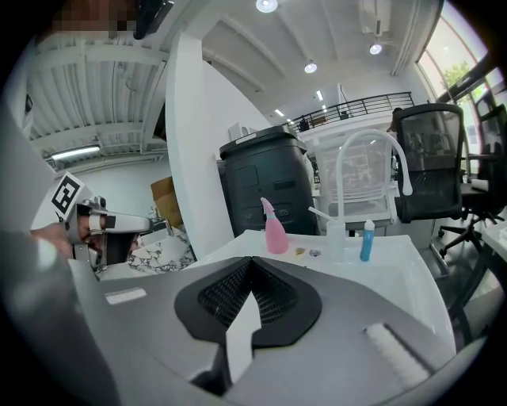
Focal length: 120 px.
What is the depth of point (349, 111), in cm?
345.4
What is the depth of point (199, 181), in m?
0.646
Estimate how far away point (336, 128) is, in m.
3.917
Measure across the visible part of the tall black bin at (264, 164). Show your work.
Real size ≈ 52.3 cm
Edges: (227, 189), (307, 178)
Size in pixels = √((307 − 227)² + (189 − 178)²) = 81 px
